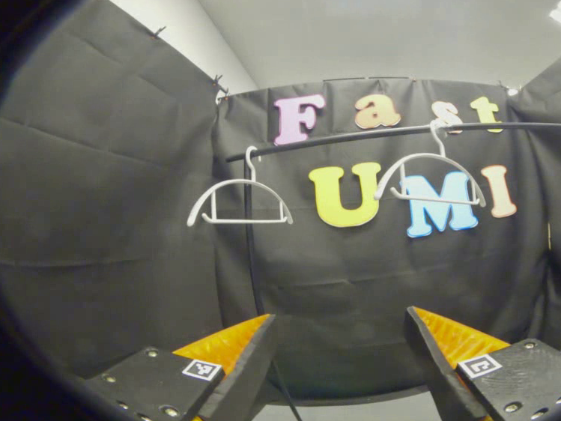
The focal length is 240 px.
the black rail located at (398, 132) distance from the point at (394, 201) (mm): 549
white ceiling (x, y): (383, 22)
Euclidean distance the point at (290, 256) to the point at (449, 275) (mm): 697
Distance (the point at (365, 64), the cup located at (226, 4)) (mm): not found
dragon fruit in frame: N
